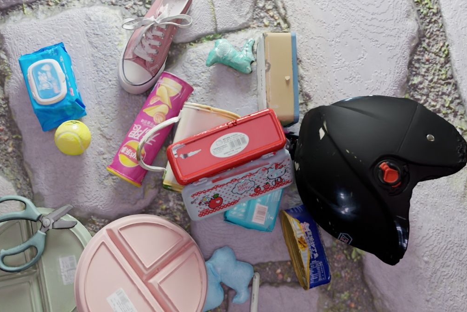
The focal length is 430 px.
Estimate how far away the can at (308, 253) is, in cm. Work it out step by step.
Opposite edges: (292, 207), (317, 286)
Actual span across the line of sight: about 15.0 cm
Span in the image = sqrt((317 - 292)^2 + (286 - 207)^2) = 83 px
Depth = focal length * actual span / span in the image = 430 * 15.0 / 83 = 77.7 cm
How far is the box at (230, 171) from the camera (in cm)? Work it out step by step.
Opposite edges: (176, 180), (285, 137)
Actual span across the line of sight: about 20.2 cm
Span in the image = sqrt((285 - 176)^2 + (180 - 137)^2) = 117 px
Depth = focal length * actual span / span in the image = 430 * 20.2 / 117 = 74.2 cm
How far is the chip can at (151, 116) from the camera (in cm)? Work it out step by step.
Opposite edges: (178, 76), (122, 178)
Actual span across the line of sight: about 21.6 cm
Span in the image = sqrt((178 - 122)^2 + (178 - 76)^2) = 116 px
Depth = focal length * actual span / span in the image = 430 * 21.6 / 116 = 80.1 cm
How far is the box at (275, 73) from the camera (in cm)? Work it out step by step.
Opposite edges: (280, 31), (283, 127)
Actual span across the line of sight: about 17.7 cm
Span in the image = sqrt((283 - 280)^2 + (127 - 31)^2) = 96 px
Depth = focal length * actual span / span in the image = 430 * 17.7 / 96 = 79.3 cm
